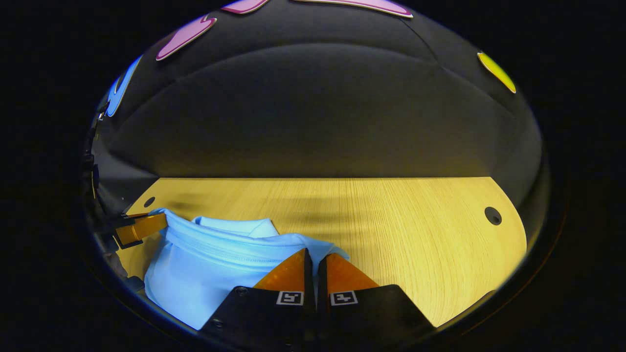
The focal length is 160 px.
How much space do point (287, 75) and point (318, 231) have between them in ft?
0.73

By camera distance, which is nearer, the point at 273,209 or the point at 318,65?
the point at 318,65

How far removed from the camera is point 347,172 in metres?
0.27

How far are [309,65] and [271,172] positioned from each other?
216 mm

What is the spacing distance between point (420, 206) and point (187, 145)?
44.6 centimetres

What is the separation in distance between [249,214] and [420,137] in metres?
0.30

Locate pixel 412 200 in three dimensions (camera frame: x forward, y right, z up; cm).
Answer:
(22.4, 16.6, -3.9)

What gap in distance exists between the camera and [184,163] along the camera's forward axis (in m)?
0.27

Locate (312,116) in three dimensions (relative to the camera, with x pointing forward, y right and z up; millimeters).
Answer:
(188, -1, 93)

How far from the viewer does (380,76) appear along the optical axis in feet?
0.42

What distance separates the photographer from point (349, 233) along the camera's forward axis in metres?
0.19

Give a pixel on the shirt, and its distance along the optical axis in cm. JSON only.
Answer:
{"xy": [205, 273], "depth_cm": 13.4}

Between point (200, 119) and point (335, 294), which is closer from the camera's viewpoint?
point (335, 294)

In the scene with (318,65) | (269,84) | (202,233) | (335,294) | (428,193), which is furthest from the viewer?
(428,193)

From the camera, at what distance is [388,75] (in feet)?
0.41

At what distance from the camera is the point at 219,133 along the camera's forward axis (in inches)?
8.42

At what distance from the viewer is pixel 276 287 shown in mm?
74

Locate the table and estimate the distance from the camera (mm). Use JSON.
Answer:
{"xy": [415, 234], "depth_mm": 172}

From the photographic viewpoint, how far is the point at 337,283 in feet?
0.26
